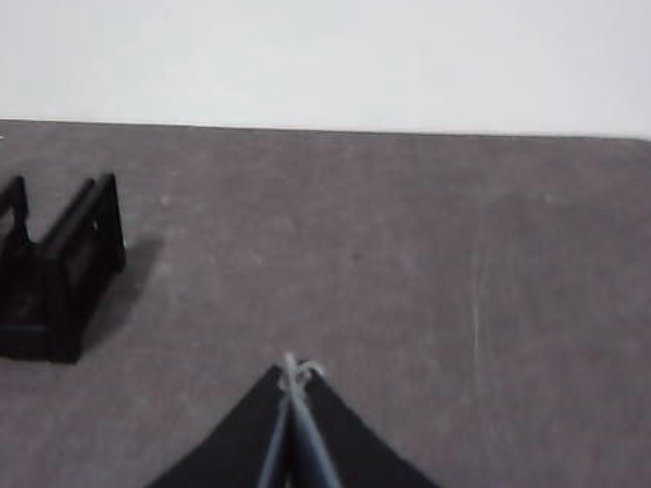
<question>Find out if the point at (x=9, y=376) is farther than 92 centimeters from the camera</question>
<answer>nope</answer>
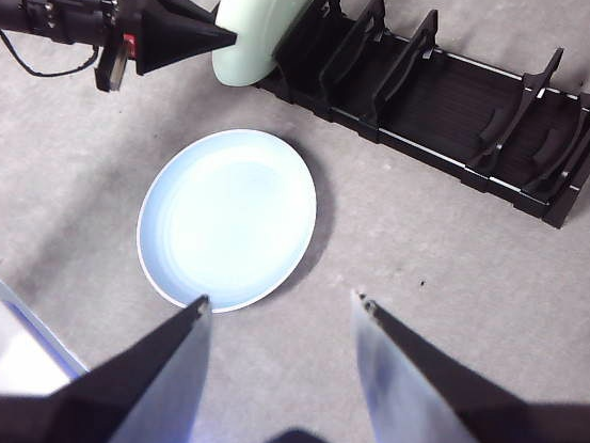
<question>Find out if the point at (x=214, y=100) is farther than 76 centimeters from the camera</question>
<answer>nope</answer>
